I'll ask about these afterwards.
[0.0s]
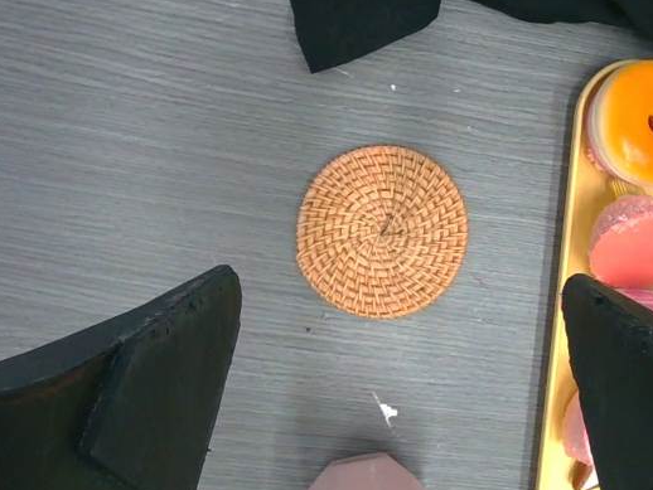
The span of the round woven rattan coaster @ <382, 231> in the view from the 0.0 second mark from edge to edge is 0.097 m.
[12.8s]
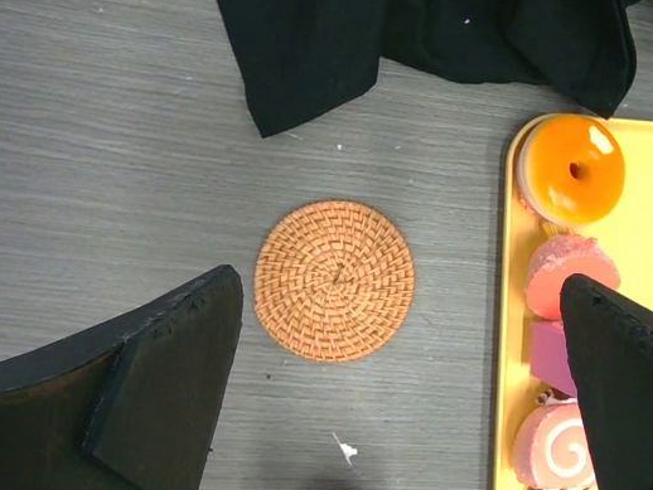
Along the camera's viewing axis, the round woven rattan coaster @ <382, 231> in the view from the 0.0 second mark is 0.308 m out.
